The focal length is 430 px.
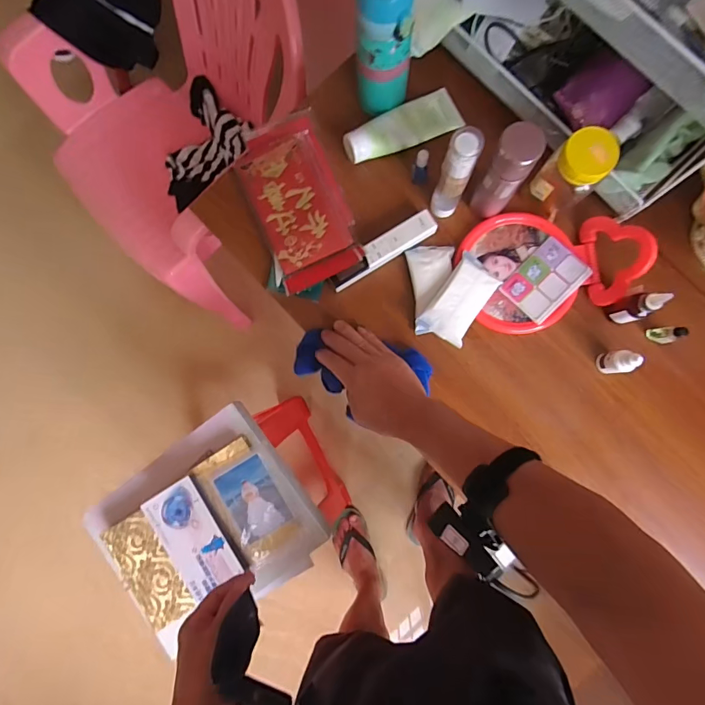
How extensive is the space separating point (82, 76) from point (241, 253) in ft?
2.204

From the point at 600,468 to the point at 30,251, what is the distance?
2.036 m

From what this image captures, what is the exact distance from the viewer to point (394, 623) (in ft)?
3.791

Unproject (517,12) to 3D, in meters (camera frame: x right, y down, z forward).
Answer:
(0.206, -0.423, 0.538)

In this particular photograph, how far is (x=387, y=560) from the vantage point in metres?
1.194

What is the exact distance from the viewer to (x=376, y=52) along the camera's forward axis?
47.0 cm

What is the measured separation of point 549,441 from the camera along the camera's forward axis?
0.542 m

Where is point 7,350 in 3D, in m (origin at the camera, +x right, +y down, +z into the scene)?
(-1.267, -0.007, 1.588)

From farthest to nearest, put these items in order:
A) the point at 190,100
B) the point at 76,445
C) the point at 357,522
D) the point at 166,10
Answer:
the point at 76,445
the point at 357,522
the point at 190,100
the point at 166,10

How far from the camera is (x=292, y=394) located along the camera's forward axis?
127.9 cm

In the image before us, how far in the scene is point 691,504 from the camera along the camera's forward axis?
0.520 meters

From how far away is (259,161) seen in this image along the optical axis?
0.567 metres

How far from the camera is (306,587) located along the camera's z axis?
1.169 meters

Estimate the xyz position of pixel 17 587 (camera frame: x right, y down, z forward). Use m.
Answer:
(-1.119, 0.784, 1.443)

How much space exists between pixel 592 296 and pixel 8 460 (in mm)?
1805

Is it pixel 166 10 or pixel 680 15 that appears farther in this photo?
pixel 166 10

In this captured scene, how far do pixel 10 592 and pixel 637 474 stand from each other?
1.852 m

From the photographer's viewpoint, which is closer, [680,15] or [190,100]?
[680,15]

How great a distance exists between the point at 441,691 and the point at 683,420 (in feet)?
1.419

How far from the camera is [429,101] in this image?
22.25 inches

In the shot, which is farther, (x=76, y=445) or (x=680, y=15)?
(x=76, y=445)

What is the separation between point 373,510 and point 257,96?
104.5cm

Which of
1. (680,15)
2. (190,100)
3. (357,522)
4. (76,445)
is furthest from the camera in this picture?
(76,445)
